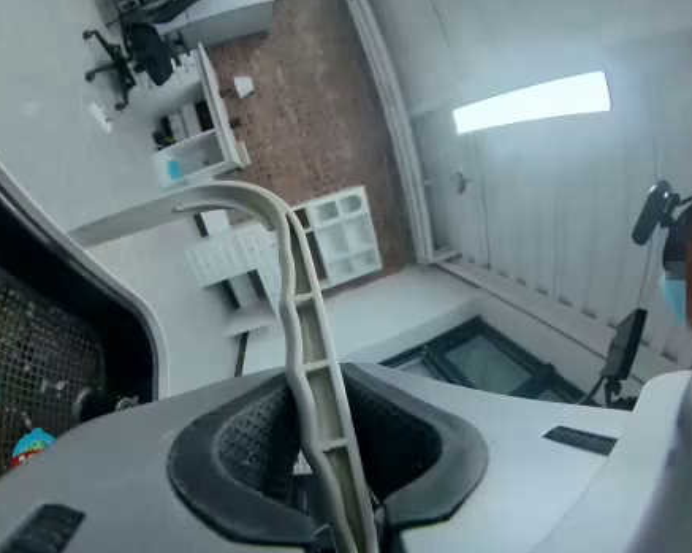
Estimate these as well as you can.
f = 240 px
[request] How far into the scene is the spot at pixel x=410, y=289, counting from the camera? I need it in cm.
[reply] 266.1 centimetres
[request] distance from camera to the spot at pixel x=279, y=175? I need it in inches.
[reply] 92.1 inches
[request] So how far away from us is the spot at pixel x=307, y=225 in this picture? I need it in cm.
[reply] 251.4 centimetres
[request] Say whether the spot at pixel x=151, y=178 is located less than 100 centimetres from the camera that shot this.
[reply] No
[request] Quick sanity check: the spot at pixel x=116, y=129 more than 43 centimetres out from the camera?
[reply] Yes
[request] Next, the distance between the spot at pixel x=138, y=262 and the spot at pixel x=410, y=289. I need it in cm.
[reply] 250.2 centimetres
